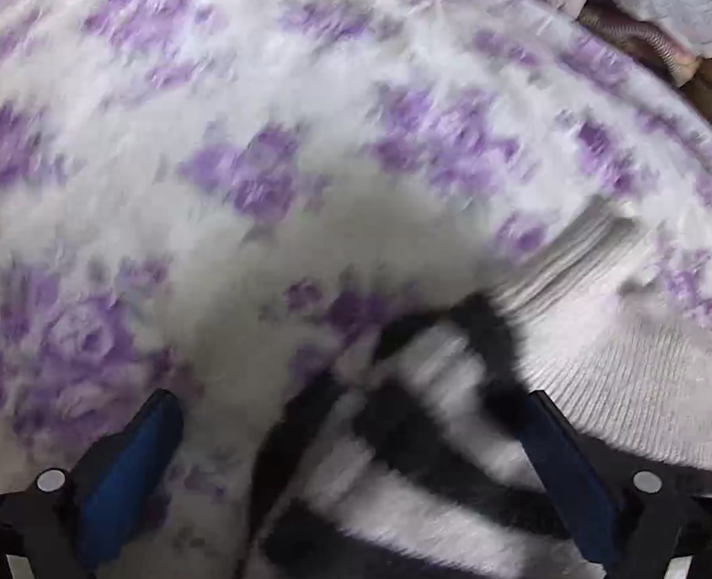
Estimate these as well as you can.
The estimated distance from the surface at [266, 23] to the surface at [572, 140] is 16 centimetres.
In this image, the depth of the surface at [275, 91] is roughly 15 centimetres.
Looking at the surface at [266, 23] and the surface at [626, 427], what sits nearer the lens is the surface at [626, 427].
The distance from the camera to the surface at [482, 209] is 15 centimetres.
